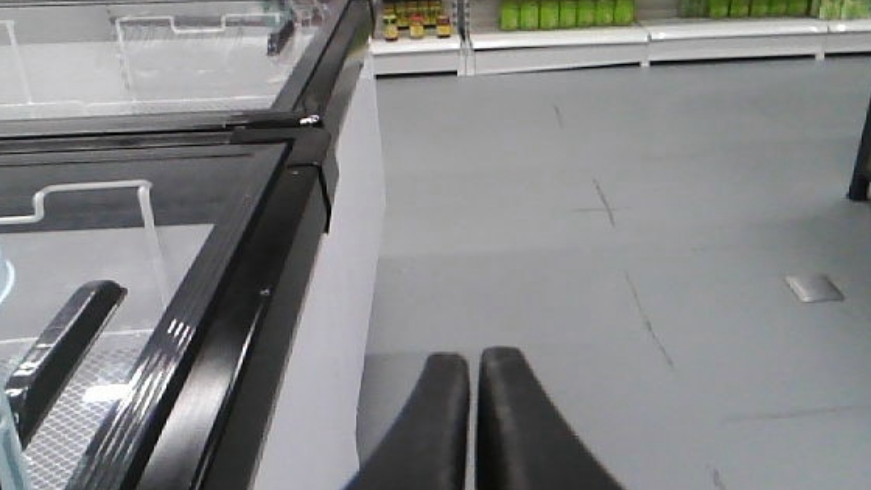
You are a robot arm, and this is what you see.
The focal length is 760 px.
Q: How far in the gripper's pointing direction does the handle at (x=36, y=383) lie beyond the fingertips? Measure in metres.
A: 0.299 metres
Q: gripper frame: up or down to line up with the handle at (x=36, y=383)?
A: down
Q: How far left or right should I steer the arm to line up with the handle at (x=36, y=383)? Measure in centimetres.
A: 25.9 centimetres to the left
